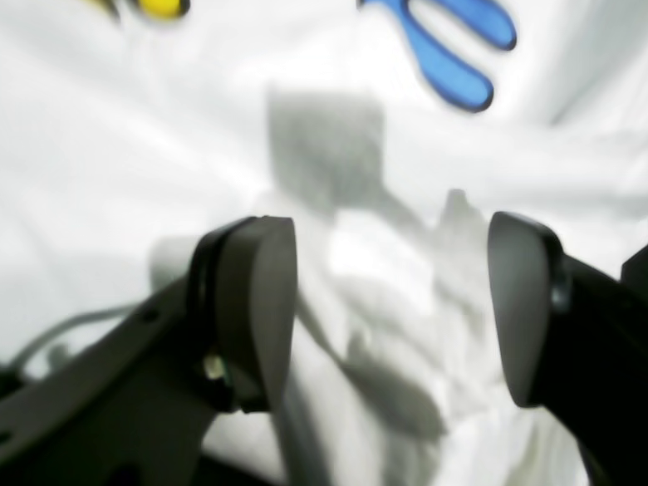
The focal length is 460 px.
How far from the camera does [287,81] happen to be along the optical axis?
0.172 m

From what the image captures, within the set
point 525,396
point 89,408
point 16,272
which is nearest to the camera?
point 89,408

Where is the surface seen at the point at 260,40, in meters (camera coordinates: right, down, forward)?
(-0.022, -0.073, 0.169)

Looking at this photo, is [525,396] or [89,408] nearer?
[89,408]

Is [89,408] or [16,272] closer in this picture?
[89,408]

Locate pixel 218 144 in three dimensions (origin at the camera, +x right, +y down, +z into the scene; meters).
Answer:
(-0.036, -0.035, 0.167)

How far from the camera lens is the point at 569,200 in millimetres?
193

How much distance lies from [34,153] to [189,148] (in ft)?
0.149

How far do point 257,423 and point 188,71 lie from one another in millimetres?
128

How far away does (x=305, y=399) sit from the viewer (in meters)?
0.179

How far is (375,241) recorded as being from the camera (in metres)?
0.183

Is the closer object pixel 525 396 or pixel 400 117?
pixel 525 396

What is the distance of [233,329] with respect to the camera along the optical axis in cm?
8.3

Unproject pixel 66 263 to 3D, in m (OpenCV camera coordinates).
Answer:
(-0.082, 0.007, 0.160)

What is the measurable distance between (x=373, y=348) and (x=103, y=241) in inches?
4.10

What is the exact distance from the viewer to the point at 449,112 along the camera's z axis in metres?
0.187

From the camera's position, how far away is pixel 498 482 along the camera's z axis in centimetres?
19.8

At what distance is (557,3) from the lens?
197mm

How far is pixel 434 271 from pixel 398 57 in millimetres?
89

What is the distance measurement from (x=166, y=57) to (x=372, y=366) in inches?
5.35

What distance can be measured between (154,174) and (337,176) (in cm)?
6.4

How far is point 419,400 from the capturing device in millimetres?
187

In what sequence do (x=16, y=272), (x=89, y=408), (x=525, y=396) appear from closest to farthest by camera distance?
(x=89, y=408) < (x=525, y=396) < (x=16, y=272)
